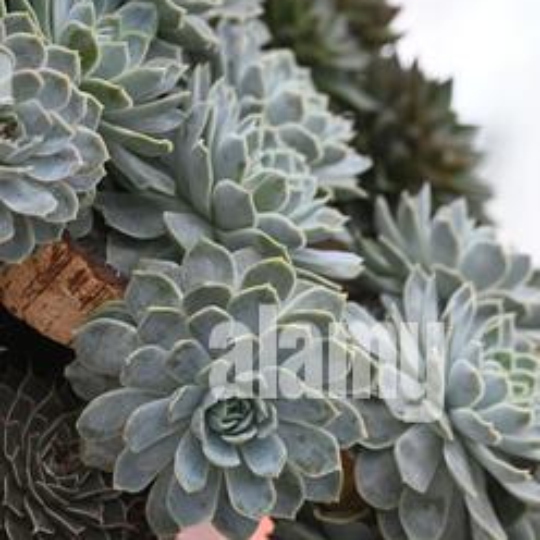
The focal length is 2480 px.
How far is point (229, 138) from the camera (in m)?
1.156
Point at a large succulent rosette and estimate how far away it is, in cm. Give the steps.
Position in the image: (218, 390)
Endpoints: (155, 262), (275, 514)
Size in pixels = sqrt((275 - 155)**2 + (514 - 262)**2) = 279 px
Real size ~ 12.5 cm
Distance from the camera = focal length * real size / size in pixels = 2480 * 12.5 / 279 = 111.1 cm
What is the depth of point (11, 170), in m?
1.093
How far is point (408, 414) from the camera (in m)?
1.148
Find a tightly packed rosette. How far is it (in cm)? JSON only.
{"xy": [462, 425], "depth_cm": 115.4}
